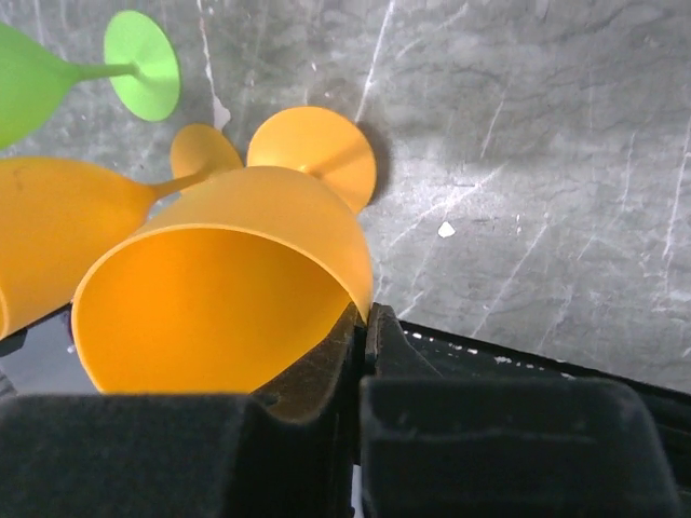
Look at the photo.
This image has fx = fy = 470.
depth reading for the surface at [194, 76]: 0.331 metres
lens-to-surface at [568, 394] distance: 0.032 metres
range to the surface at [577, 287]: 0.251 metres
the surface at [270, 193] range from camera: 0.141 metres
the surface at [131, 340] distance from lens: 0.150 metres
the surface at [120, 105] depth from viewpoint: 0.380 metres
